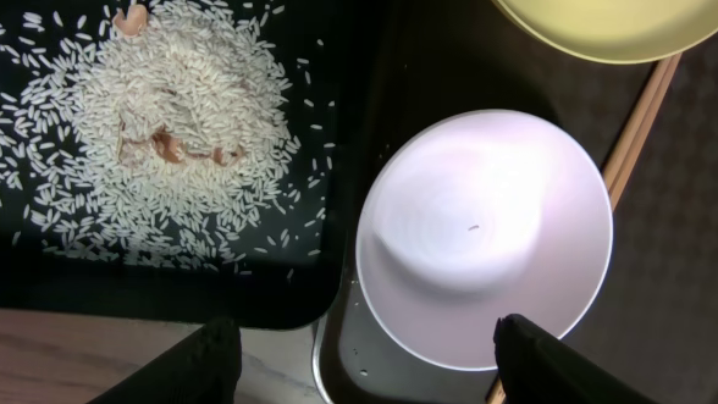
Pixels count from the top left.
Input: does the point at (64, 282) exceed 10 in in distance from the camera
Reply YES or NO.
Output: NO
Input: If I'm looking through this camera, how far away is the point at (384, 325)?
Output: 7.3 in
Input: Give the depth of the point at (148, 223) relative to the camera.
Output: 8.0 in
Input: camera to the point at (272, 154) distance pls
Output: 8.0 in
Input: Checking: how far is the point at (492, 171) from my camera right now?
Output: 8.4 in
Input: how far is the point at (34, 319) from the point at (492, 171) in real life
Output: 10.0 in
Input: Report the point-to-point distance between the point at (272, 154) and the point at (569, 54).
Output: 6.3 in
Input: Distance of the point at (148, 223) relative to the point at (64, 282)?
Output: 1.8 in
